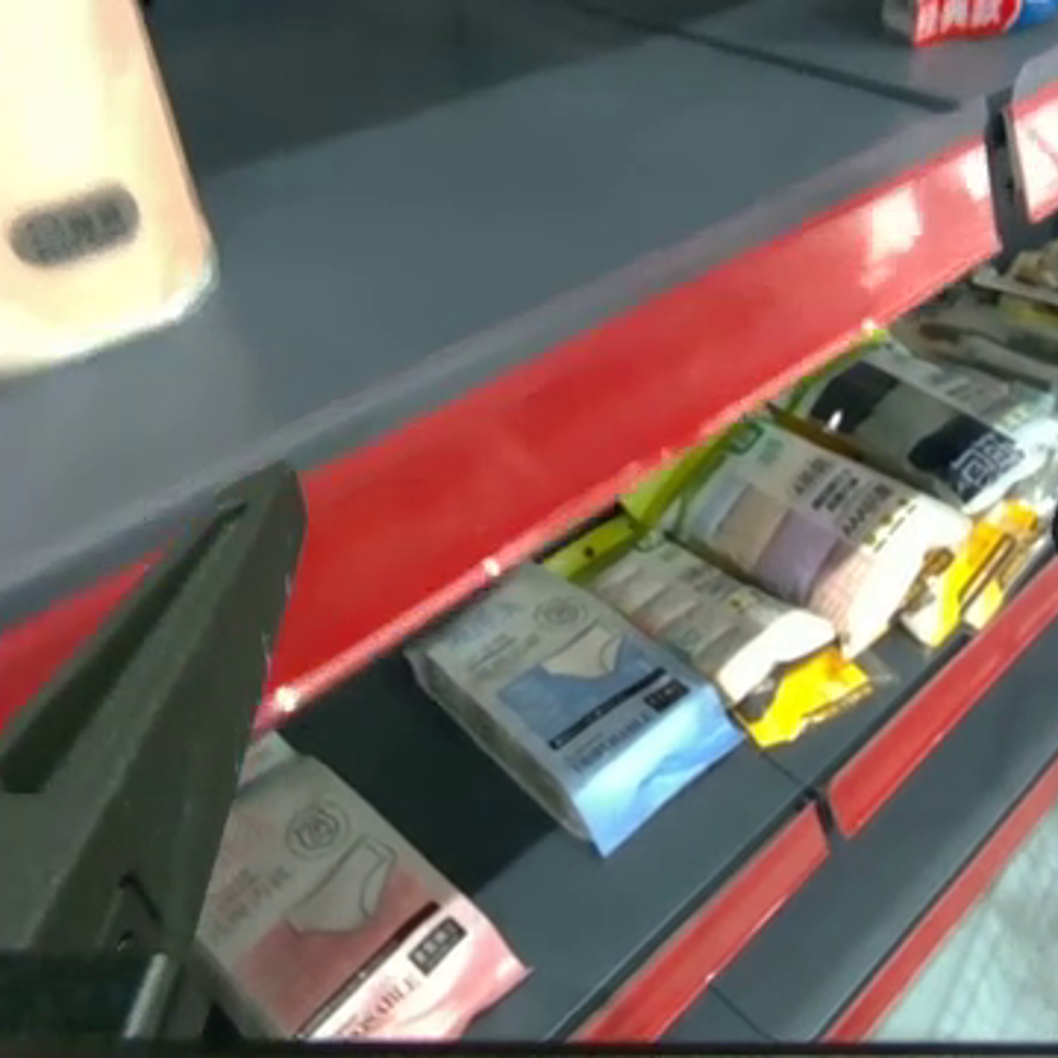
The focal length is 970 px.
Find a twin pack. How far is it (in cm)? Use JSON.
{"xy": [577, 700], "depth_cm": 61.1}
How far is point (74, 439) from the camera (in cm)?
19.7
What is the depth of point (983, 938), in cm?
103.5
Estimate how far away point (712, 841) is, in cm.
58.9
